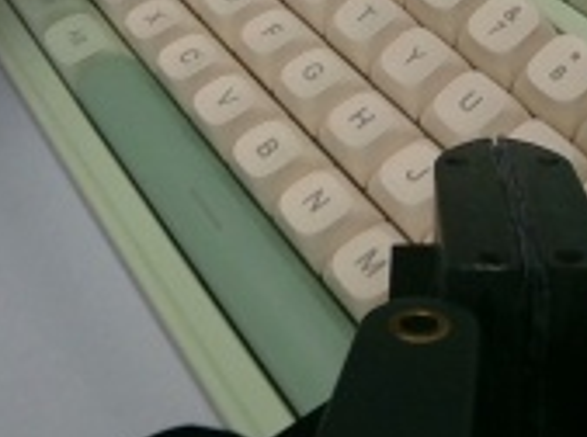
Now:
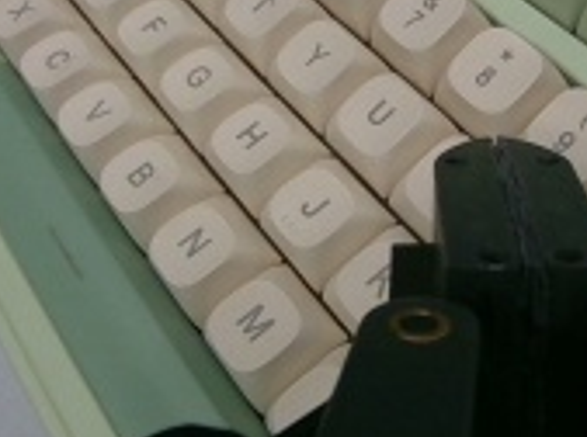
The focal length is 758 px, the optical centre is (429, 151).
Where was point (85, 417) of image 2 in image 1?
[223, 339]
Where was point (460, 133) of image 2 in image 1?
[532, 119]
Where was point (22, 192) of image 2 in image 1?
[163, 161]
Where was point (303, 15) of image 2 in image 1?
[402, 24]
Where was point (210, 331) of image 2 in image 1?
[333, 267]
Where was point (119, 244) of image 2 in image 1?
[250, 203]
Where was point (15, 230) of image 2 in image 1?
[158, 192]
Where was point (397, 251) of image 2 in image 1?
on the gripper
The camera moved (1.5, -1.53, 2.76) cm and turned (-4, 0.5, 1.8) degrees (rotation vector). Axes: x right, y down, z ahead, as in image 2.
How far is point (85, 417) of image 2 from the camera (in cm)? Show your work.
Match in image 1: (223, 339)
Lens distortion: small
With the camera's turn undone = (223, 339) rotated by (4, -0.5, -1.8) degrees = (224, 290)
Shift in x = 224 - 85 = 139 px
Pixels from centre = 224 - 429 = -205 px
Depth = (focal length * move right - pixels from centre * move ahead) / shift = (758 * 1.5 - (-205) * 2.76) / 139 = (1137 - (-565.8)) / 139 = 1702.8 / 139 = 12.3 cm
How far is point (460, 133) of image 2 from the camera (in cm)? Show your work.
Match in image 1: (532, 119)
Lens distortion: small
With the camera's turn undone = (532, 119) rotated by (4, -0.5, -1.8) degrees = (524, 63)
Shift in y = 63 - 133 = -70 px
Pixels from centre = 63 - 151 = -88 px
Depth = (focal length * move down - pixels from centre * move ahead) / shift = (758 * (-1.53) - (-88) * 2.76) / (-70) = (-1159.74 - (-242.88)) / (-70) = -916.86 / (-70) = 13.1 cm
